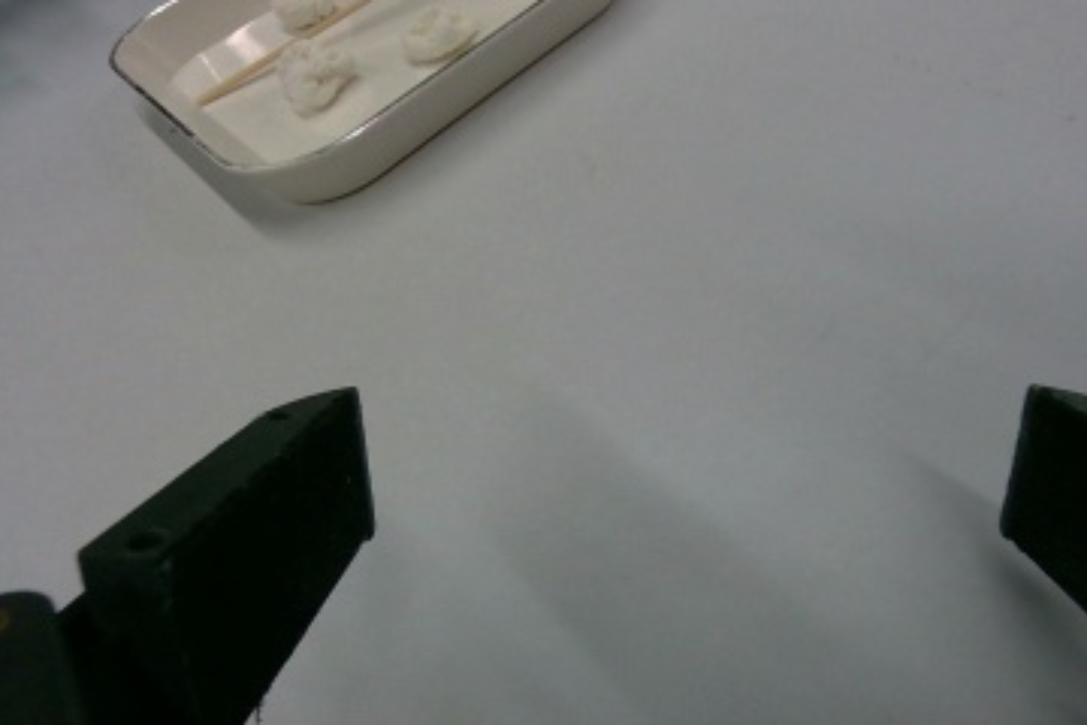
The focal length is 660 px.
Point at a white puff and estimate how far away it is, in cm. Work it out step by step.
Location: (315, 67)
Endpoints: (288, 102), (329, 50)
Size in the image = sqrt((329 - 288)^2 + (102 - 50)^2) = 66 px
Actual size: about 2.1 cm
Distance from the camera = focal length * actual size / size in the image = 660 * 2.1 / 66 = 21.0 cm
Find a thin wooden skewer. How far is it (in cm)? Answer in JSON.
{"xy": [237, 83], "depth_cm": 23.6}
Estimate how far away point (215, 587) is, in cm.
6.0
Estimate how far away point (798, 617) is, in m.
0.10
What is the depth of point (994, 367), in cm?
11.8
